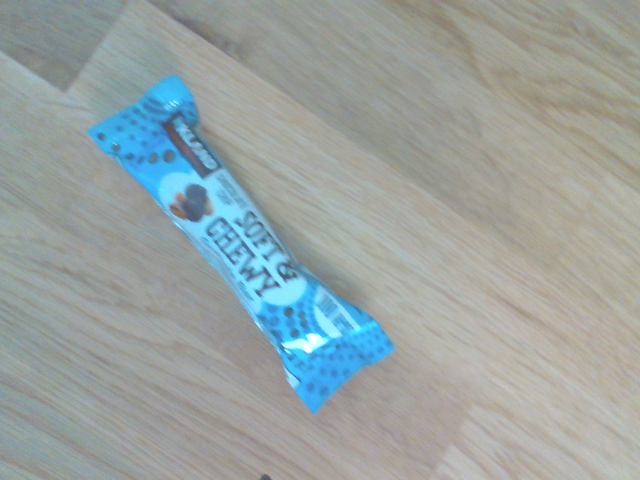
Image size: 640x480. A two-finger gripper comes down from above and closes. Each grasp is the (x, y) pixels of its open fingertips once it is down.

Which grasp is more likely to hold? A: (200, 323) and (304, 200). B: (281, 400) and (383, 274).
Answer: A

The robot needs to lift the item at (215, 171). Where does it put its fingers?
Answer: [[190, 284], [291, 204]]

